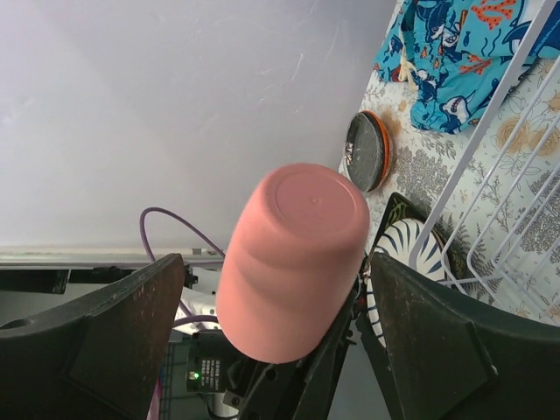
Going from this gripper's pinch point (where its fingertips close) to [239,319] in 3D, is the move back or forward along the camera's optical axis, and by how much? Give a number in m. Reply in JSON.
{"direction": "forward", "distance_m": 0.034}

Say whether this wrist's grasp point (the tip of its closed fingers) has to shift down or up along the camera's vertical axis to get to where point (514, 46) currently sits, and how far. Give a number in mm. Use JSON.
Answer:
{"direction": "up", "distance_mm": 179}

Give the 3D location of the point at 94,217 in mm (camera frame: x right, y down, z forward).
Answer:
(-485, 9, 889)

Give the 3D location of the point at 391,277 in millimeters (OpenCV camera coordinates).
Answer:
(39, 22, 120)

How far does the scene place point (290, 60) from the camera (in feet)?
2.287

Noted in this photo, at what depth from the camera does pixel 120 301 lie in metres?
0.089

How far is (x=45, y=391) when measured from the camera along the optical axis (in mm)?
63

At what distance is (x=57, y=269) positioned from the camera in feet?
3.354

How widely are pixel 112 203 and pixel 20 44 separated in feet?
1.249

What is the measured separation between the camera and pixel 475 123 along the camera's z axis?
432mm

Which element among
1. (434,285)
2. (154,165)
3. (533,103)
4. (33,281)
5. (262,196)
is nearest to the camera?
(434,285)

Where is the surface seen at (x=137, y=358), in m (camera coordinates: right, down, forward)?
(-0.041, 0.042, 0.099)

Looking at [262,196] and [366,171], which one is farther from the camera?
[366,171]

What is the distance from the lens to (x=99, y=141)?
2.478 feet

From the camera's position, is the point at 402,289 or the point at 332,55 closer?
the point at 402,289

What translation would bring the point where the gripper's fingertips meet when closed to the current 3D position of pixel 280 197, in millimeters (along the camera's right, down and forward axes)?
(1, -26, 2)

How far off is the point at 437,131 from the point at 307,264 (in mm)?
438

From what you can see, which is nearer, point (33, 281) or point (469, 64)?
point (469, 64)

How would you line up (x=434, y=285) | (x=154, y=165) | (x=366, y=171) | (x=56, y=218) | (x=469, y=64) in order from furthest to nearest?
(x=56, y=218) → (x=154, y=165) → (x=366, y=171) → (x=469, y=64) → (x=434, y=285)

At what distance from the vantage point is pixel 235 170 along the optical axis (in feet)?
2.801

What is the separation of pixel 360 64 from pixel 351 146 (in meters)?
0.183

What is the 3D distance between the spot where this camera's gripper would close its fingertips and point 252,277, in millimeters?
19

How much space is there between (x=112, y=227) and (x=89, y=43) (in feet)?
1.537

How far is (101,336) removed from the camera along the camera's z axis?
3.14 inches

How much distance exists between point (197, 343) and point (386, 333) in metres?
0.248

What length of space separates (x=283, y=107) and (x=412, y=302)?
71.2 cm

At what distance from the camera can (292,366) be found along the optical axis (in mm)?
235
